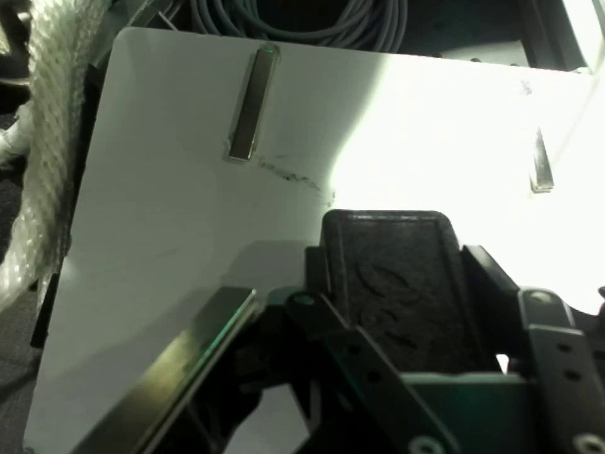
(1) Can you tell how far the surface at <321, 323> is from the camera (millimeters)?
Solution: 109 millimeters
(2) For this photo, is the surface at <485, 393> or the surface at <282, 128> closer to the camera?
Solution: the surface at <485, 393>
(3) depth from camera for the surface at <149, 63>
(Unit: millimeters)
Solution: 232 millimeters
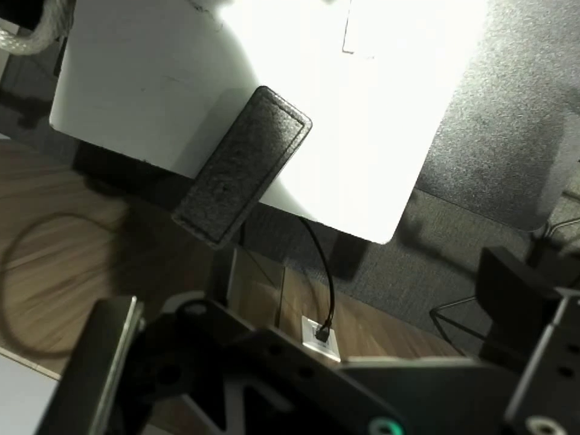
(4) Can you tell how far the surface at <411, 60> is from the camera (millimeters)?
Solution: 337 millimeters
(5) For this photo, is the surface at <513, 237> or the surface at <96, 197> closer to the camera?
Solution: the surface at <96, 197>
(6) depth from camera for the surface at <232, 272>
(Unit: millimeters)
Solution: 135 millimeters
